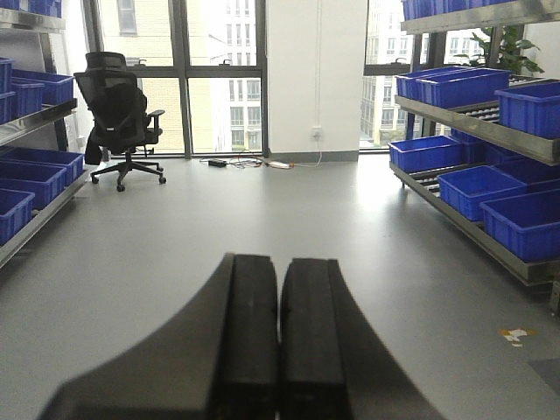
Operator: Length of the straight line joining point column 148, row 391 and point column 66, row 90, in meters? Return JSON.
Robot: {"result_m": 3.15}
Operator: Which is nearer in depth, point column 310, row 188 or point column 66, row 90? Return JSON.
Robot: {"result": "point column 66, row 90"}
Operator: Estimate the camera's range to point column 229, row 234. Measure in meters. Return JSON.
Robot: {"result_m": 2.55}
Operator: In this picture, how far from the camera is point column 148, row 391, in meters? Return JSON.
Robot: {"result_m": 0.06}
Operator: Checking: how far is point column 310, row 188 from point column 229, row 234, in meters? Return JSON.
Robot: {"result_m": 1.00}
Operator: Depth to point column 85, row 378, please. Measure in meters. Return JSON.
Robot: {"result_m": 0.07}
